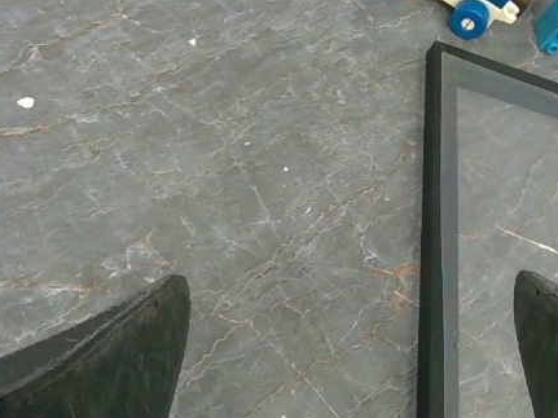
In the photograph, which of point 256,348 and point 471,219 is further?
point 471,219

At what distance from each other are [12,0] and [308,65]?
168 mm

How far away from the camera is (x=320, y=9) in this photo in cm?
38.2

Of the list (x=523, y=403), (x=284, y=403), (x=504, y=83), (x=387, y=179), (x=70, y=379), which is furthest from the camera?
(x=504, y=83)

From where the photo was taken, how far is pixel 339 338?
0.287 metres

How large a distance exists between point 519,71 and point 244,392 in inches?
11.44

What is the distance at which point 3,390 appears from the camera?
82mm

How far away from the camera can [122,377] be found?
11.0 centimetres

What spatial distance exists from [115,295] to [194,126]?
10.3 centimetres

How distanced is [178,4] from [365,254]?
19.1cm

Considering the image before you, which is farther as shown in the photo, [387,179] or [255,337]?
[387,179]

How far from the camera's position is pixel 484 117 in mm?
377

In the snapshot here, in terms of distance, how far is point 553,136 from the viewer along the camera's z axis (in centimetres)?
38.8

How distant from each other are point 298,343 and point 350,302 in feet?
0.120

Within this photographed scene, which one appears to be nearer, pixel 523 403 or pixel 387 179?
pixel 523 403

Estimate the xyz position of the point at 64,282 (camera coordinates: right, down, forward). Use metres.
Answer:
(-0.096, 0.034, 0.269)

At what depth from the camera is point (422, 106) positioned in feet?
1.209

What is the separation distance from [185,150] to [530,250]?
0.219 metres

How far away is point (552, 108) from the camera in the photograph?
1.274 feet

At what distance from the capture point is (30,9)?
0.327m

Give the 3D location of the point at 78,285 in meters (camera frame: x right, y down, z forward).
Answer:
(-0.090, 0.035, 0.270)

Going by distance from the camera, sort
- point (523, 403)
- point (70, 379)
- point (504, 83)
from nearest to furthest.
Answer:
point (70, 379) < point (523, 403) < point (504, 83)

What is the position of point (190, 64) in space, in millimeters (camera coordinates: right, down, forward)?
(-50, -84, 337)
